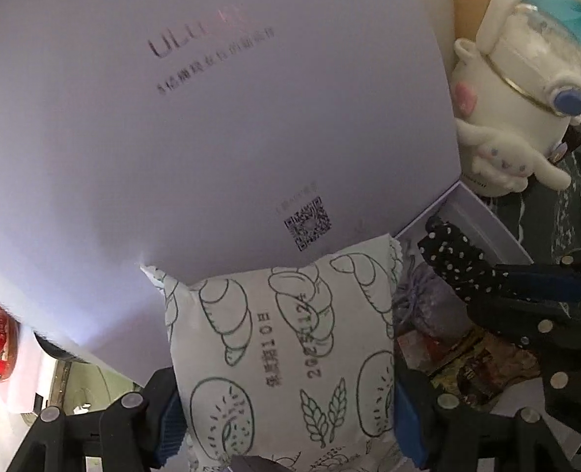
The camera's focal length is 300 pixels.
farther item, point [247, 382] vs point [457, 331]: point [457, 331]
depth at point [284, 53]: 111 millimeters
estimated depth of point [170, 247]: 122 millimeters
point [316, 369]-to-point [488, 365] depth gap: 80 millimeters
